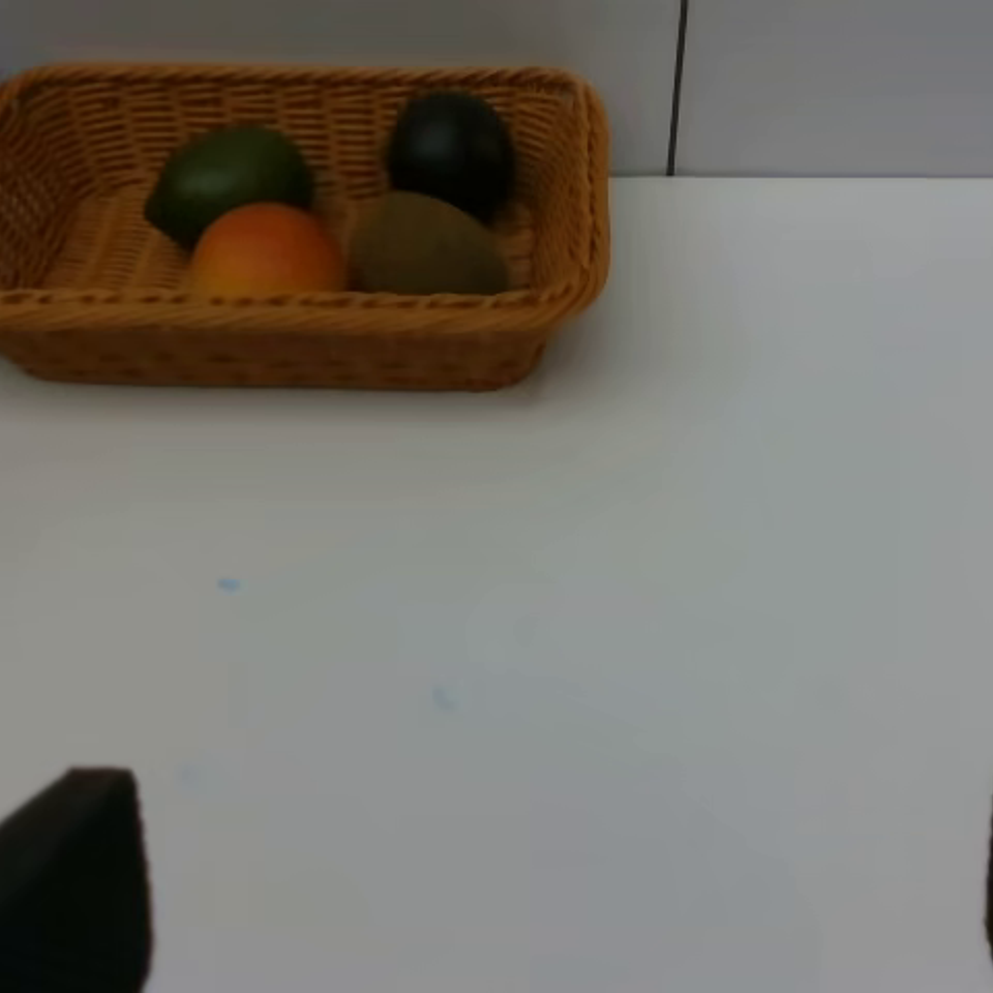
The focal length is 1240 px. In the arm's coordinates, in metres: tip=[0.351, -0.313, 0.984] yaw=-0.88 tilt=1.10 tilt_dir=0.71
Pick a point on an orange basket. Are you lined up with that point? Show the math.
Orange basket: pixel (263, 342)
Spot straight below the gripper: below the image
Error right in the image: about -0.121 m
Error up in the image: about 0.328 m
Image right, in the arm's axes = (cos(yaw), sin(yaw)) = (cos(-0.88), sin(-0.88)) = (0.637, -0.771)
Image up, in the arm's axes = (-sin(yaw), cos(yaw)) = (0.771, 0.637)
Move = error right * image right + error up * image up = -0.121 * (0.637, -0.771) + 0.328 * (0.771, 0.637) = (0.176, 0.302) m
Goal = tip + move = (0.351, -0.313) + (0.176, 0.302) = (0.527, -0.011) m
Length of the move = sqrt(0.176^2 + 0.302^2) = 0.350 m
Lined up (within 0.02 m)? 0.350 >= 0.02, so no
